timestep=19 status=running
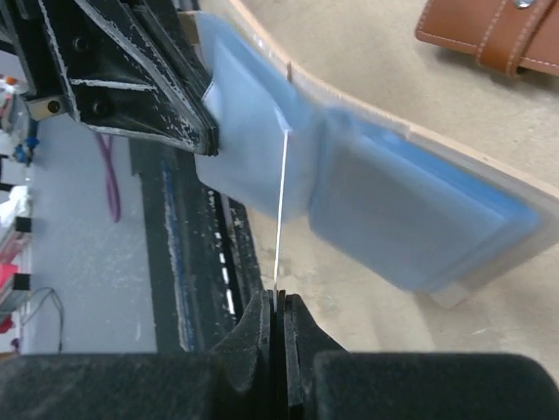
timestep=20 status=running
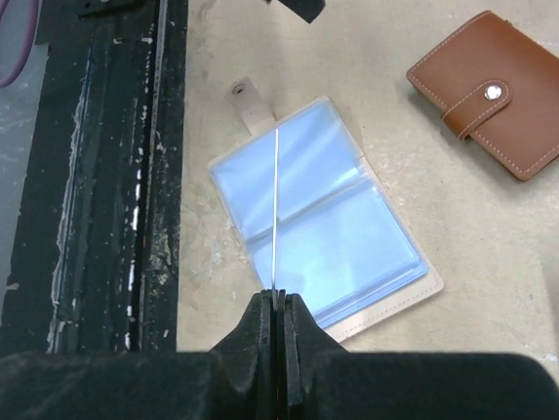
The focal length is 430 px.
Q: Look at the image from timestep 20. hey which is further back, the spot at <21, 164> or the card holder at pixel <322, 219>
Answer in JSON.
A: {"answer": "spot at <21, 164>"}
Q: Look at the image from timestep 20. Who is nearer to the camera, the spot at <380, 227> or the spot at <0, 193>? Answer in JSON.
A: {"answer": "spot at <380, 227>"}
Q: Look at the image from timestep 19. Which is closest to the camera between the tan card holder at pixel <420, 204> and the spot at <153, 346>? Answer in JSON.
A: {"answer": "tan card holder at pixel <420, 204>"}
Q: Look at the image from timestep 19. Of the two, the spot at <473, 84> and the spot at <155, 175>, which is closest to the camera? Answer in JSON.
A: {"answer": "spot at <473, 84>"}
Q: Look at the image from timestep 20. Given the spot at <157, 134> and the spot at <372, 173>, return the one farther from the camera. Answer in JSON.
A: {"answer": "spot at <157, 134>"}
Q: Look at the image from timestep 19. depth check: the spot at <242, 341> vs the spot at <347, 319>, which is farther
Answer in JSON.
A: {"answer": "spot at <347, 319>"}
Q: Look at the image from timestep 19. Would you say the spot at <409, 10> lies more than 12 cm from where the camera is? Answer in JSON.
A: {"answer": true}
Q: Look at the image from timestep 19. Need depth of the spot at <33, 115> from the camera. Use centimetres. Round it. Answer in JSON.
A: {"answer_cm": 20}
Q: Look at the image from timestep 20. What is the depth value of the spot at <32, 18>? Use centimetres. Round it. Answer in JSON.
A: {"answer_cm": 42}
